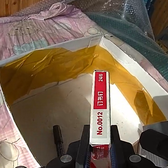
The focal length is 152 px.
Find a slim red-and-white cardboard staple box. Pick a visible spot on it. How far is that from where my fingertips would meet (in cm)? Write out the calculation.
Where the fingertips would meet: pixel (99, 129), depth ≈ 13.1 cm
Slim red-and-white cardboard staple box: pixel (100, 110), depth ≈ 11.2 cm
Forward = object depth - fingertip depth = 11.2 - 13.1 = -1.9 cm
Right of the fingertips ≈ 0.1 cm
Down from the fingertips ≈ -2.0 cm
Straight-line distance = sqrt(forward^2 + right^2 + down^2) = sqrt((-1.9)^2 + 0.1^2 + (-2.0)^2) = 2.8 cm
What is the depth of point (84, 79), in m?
0.372
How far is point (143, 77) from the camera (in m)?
0.269
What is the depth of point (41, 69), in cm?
25.5
